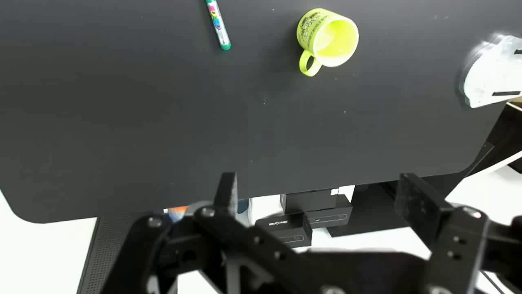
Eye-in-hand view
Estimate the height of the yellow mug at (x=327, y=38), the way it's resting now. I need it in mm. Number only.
100
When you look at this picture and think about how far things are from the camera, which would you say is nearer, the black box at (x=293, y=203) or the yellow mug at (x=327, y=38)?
yellow mug
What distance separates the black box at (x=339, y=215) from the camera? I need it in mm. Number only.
1101
